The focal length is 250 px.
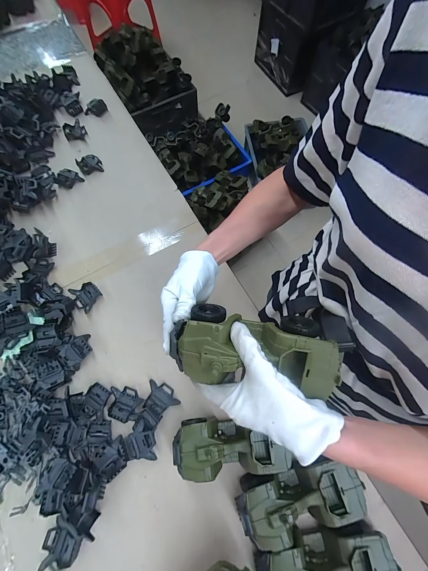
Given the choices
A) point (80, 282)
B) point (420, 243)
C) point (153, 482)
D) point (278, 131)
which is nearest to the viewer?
point (420, 243)

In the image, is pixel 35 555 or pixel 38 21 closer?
pixel 35 555

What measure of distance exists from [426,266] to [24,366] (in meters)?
0.613

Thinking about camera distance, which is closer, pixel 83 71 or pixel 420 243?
pixel 420 243

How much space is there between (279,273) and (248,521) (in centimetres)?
38.9

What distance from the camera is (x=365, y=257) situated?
0.668 feet

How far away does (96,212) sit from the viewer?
61.7cm

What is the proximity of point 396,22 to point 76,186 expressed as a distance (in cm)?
65.8

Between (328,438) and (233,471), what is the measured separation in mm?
291

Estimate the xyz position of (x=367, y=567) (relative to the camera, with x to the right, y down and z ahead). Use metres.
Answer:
(0.223, 0.408, 0.362)

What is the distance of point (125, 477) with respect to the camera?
0.425 metres

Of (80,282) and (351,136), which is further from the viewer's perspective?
(80,282)

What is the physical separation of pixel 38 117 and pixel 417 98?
2.742 ft

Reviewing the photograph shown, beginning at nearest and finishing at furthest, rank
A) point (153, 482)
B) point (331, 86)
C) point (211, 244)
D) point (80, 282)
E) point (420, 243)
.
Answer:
point (420, 243) → point (211, 244) → point (153, 482) → point (80, 282) → point (331, 86)

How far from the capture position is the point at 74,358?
47.2 cm

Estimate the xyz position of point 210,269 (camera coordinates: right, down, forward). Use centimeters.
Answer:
(-0.5, -2.3, 36.8)

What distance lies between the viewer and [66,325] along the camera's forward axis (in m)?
0.491

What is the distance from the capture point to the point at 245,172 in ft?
4.413

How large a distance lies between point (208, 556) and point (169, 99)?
160.7 centimetres

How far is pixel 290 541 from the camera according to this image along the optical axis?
35.3 centimetres

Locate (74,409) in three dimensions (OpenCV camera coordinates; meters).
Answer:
(-0.249, 0.221, 0.444)

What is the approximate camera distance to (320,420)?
0.772 ft

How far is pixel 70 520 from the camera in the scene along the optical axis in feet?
1.251
